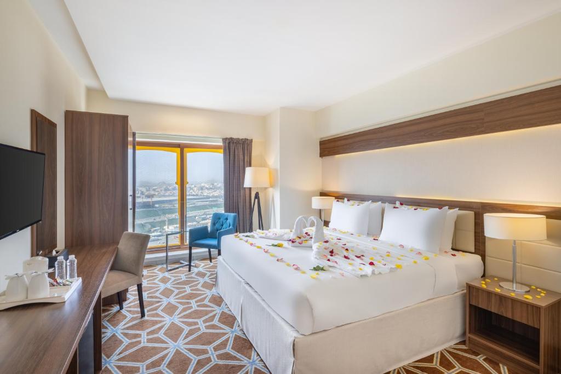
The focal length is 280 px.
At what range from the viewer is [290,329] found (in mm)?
1879

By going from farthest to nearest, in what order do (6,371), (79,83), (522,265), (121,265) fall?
(79,83)
(121,265)
(522,265)
(6,371)

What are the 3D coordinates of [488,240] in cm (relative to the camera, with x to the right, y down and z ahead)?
(198, 51, 270)

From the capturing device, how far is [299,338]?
5.86ft

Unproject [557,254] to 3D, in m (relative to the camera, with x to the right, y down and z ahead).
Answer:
(2.20, 0.53, 2.24)

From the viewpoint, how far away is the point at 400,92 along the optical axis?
139 inches

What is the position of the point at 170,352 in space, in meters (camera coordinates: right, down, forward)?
(-0.91, 1.38, 2.35)

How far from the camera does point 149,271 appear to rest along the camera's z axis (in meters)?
4.44

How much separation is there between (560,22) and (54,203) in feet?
15.5

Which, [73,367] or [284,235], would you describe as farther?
[284,235]

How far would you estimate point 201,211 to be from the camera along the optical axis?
5.32 m

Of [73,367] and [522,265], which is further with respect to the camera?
[522,265]

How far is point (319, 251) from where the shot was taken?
2.59m

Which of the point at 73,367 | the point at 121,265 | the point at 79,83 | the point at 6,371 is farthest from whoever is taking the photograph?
the point at 79,83

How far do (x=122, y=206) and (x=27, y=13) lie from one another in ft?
6.57

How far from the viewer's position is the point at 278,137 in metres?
4.92

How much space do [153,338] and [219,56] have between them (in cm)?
281

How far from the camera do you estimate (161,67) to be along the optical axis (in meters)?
3.22

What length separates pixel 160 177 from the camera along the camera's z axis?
16.5ft

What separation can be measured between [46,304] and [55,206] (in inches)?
65.4

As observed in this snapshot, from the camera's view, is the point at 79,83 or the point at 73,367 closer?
the point at 73,367

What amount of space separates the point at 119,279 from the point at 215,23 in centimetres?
251

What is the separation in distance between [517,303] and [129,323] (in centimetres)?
339
